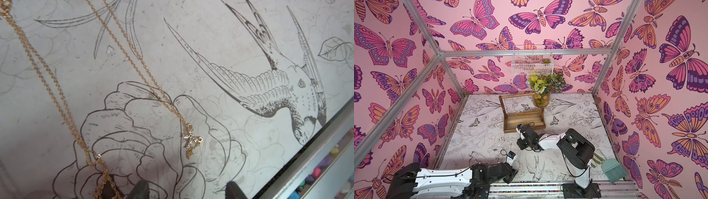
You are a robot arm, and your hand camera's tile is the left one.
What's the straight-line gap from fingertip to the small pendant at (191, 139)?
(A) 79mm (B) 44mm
(B)
